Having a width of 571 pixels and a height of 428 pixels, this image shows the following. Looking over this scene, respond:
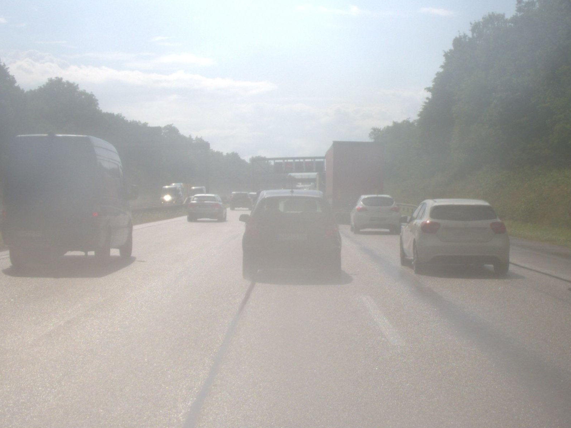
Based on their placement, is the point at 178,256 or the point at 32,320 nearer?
the point at 32,320

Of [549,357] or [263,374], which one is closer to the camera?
[263,374]

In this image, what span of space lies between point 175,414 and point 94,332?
16.7 ft

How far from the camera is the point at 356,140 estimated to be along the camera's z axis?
2425 inches

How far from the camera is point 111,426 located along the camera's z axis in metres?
8.08

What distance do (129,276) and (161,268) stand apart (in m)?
2.34

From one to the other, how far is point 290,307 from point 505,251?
7165 millimetres

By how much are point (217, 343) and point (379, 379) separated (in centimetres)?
274

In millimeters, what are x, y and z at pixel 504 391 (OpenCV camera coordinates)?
(1681, 1353, 9470)

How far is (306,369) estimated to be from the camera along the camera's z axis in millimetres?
10734

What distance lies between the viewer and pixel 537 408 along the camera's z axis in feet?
29.4

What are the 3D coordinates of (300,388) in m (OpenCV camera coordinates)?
(0.12, 1.36, 9.67)

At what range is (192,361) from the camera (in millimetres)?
11191

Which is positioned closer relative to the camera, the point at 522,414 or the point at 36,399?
the point at 522,414

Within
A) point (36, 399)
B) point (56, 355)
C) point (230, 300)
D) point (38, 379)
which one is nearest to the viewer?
point (36, 399)

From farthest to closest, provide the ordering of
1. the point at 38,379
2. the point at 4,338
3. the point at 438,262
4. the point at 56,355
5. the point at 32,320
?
the point at 438,262 > the point at 32,320 > the point at 4,338 > the point at 56,355 > the point at 38,379

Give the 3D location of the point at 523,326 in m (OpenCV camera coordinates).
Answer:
(2.71, 1.28, 14.06)

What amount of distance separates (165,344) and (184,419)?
4.00 metres

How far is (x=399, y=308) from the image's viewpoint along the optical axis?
16.3 metres

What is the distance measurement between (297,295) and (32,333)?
574 cm

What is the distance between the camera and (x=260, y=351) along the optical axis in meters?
11.8

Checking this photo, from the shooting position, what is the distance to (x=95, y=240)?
23503mm

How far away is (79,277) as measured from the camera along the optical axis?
71.1ft
